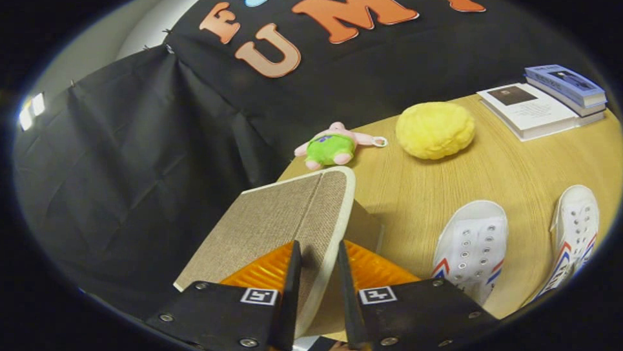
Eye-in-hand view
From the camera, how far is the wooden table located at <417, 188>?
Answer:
approx. 0.330 meters
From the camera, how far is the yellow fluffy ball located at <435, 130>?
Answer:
approx. 0.287 meters
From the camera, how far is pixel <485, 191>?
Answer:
approx. 0.226 meters
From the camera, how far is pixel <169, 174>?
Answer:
approx. 0.783 meters
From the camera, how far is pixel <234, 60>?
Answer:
approx. 0.733 meters
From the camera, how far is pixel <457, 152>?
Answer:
approx. 0.324 meters
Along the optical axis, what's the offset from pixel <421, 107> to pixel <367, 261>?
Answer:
approx. -0.226 meters
